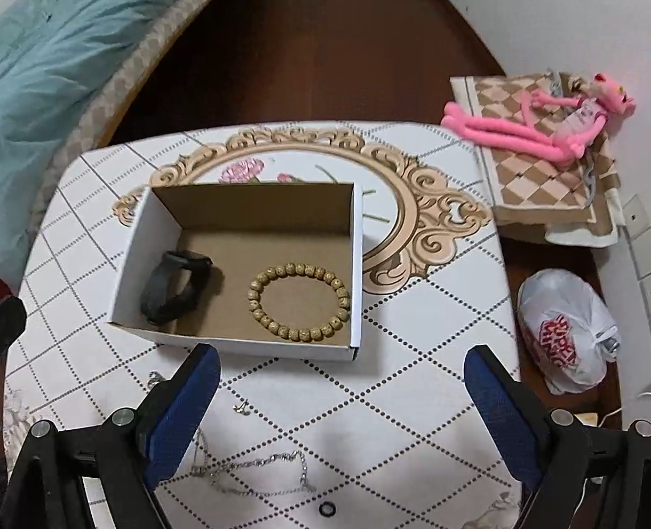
**Camera-to-box near [136, 237] range, in inches? Number only.**
9.1

**Which is more close to camera, the table near [423, 375] or pixel [115, 316]?**
pixel [115, 316]

**Please compute the straight-line distance between the box near [136, 237] and pixel [103, 113]. Report lengths in inches. Number only.**
17.1

**Is pixel [151, 215] in excess of 5.6 inches from the lens? Reply YES or NO.**
YES.

**Calculate the distance from the table near [423, 375] to pixel [308, 366]. Report lengths in inches. Number only.**
3.6

**Looking at this photo, what's the depth of pixel [310, 137], in inches? Number only.**
13.8

